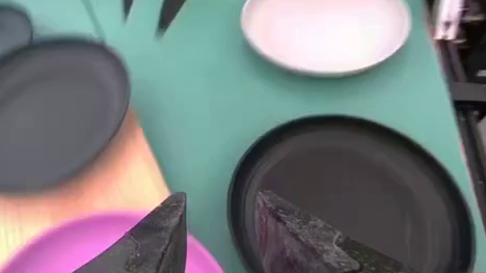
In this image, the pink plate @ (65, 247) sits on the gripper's left.
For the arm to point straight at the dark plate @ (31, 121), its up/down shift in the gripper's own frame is 3.3 cm down.
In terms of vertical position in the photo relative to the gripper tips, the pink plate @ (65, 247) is further down.
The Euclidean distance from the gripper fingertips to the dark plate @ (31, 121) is 29.4 cm.
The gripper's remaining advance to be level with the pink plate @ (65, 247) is 12.2 cm.
